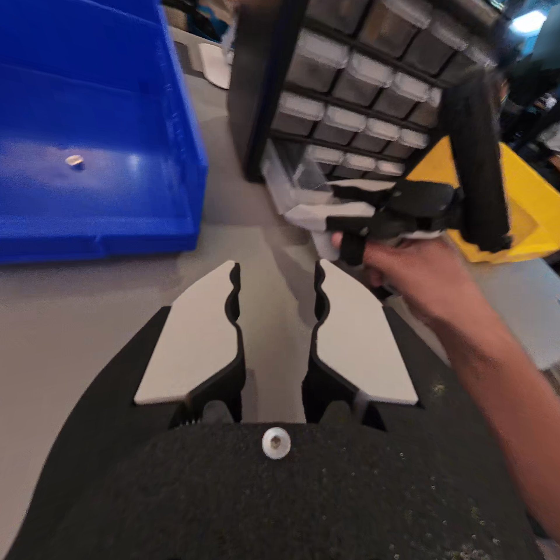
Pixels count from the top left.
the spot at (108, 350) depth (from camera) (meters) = 0.166
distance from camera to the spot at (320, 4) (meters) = 0.188
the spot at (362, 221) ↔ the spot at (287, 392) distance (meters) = 0.155
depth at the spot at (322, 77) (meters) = 0.234
